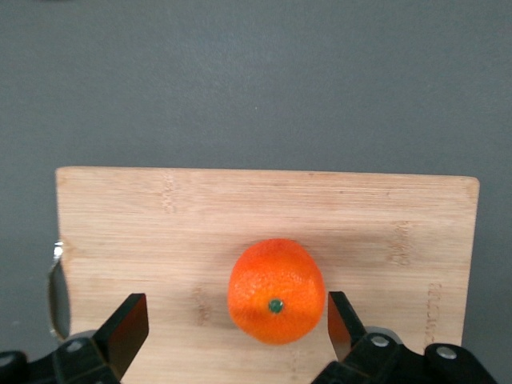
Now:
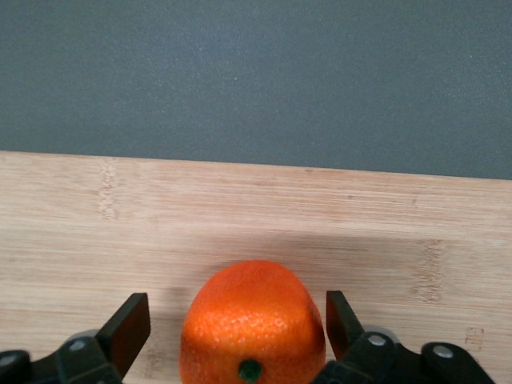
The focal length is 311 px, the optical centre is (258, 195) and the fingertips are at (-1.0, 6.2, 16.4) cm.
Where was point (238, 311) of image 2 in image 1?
[266, 269]
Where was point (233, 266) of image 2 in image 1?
[259, 242]
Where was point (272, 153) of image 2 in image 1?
[284, 161]
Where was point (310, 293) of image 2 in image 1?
[315, 261]
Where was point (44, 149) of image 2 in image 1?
[119, 163]
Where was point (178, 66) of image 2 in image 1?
[213, 100]
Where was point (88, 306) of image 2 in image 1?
[156, 275]
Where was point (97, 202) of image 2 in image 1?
[161, 201]
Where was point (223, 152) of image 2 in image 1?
[248, 161]
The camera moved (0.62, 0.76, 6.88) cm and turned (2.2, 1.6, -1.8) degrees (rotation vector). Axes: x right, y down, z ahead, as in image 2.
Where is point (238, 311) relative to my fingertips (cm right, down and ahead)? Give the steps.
Same point in image 1: (266, 269)
Lens distortion: small
Corrected for the turn = (266, 269) rotated by (-2.2, -1.6, 1.8) degrees = (255, 282)
Shift in y = 282 - 311 = -29 px
Pixels from centre = 282 - 195 = 87 px
Depth = (focal length * move down - pixels from centre * move ahead) / shift = (311 * 0.76 - 87 * 6.88) / (-29) = (236.36 - 598.56) / (-29) = -362.2 / (-29) = 12.5 cm
Right of the camera = (x - centre x) * depth / focal length = (238 - 258) * 12.5 / 311 = -0.8 cm
Down from the camera = (y - centre y) * depth / focal length = (311 - 195) * 12.5 / 311 = 4.7 cm
From the fingertips = (right, down, depth) - fingertips = (-0.8, 4.7, 12.5) - (-1.0, 6.2, 16.4) = (0.2, -1.5, -3.9) cm
Between the fingers? no
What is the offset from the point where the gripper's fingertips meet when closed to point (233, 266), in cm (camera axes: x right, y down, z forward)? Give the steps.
Same point in image 1: (259, 242)
Lens distortion: small
Corrected for the turn = (259, 242) rotated by (-2.2, -1.6, 1.8) degrees = (249, 254)
Shift in x = 249 - 233 = 16 px
Pixels from centre = 249 - 258 = -9 px
Depth = (focal length * move right - pixels from centre * move ahead) / shift = (311 * 0.62 - (-9) * 6.88) / 16 = (192.82 - (-61.92)) / 16 = 254.74 / 16 = 15.9 cm
Right of the camera = (x - centre x) * depth / focal length = (233 - 258) * 15.9 / 311 = -1.3 cm
Down from the camera = (y - centre y) * depth / focal length = (266 - 195) * 15.9 / 311 = 3.6 cm
From the fingertips = (right, down, depth) - fingertips = (-1.3, 3.6, 15.9) - (-1.0, 6.2, 16.4) = (-0.3, -2.6, -0.5) cm
Between the fingers? no
